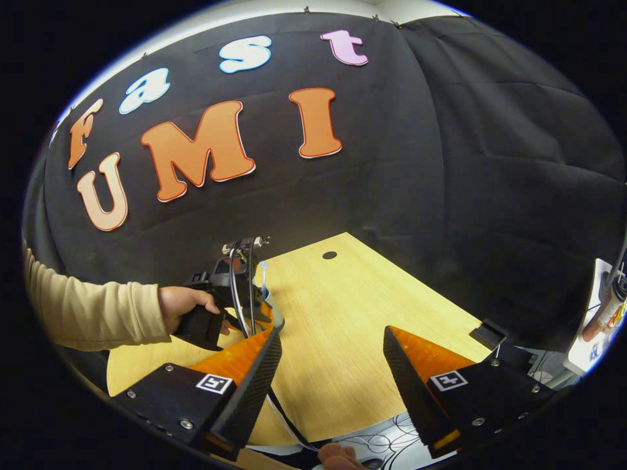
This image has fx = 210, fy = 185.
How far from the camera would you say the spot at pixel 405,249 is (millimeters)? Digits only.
1007

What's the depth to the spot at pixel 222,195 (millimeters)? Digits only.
658

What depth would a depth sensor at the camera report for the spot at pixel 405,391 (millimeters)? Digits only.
78

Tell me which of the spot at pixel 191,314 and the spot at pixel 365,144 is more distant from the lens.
spot at pixel 365,144

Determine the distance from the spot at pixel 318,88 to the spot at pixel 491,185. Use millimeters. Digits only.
827

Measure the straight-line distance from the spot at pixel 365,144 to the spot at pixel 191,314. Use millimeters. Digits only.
812

